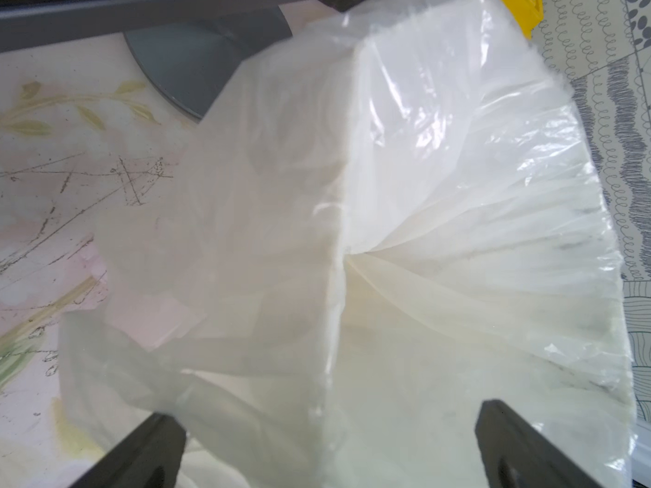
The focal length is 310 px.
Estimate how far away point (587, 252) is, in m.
0.198
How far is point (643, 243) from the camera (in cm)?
55.3
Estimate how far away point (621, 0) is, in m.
0.540
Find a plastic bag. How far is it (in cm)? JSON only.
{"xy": [366, 274], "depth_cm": 28.8}
